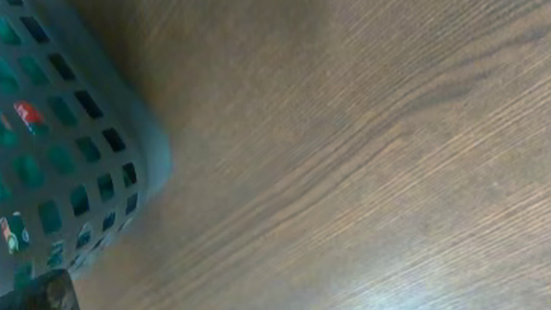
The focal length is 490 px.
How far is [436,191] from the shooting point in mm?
302

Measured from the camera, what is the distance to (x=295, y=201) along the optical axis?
36.8cm

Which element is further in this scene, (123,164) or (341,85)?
(123,164)

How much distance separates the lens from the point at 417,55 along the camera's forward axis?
11.01 inches

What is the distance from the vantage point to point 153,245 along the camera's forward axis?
18.90 inches

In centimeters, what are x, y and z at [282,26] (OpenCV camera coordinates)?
(0.5, -8.6, 32.2)

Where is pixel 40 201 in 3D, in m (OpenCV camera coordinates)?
(-0.140, 0.027, 0.312)

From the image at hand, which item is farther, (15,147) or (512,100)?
(15,147)

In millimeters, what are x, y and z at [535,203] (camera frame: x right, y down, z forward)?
(150, 28, 271)

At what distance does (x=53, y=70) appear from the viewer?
1.217 feet

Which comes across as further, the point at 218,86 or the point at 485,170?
the point at 218,86

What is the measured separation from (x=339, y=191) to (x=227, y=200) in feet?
0.34

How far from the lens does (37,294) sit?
0.09 meters

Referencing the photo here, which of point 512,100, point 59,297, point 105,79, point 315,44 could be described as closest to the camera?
point 59,297

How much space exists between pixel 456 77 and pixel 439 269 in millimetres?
130

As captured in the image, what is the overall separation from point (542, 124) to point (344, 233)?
0.510 feet

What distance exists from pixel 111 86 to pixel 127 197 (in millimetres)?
94

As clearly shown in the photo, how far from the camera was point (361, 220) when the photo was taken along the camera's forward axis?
34.2cm

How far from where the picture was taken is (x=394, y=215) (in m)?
0.33

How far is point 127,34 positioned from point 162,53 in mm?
38

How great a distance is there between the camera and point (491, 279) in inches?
11.93

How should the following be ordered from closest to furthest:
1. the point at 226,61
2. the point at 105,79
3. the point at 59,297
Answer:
the point at 59,297, the point at 226,61, the point at 105,79

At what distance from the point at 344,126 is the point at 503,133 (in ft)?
0.33
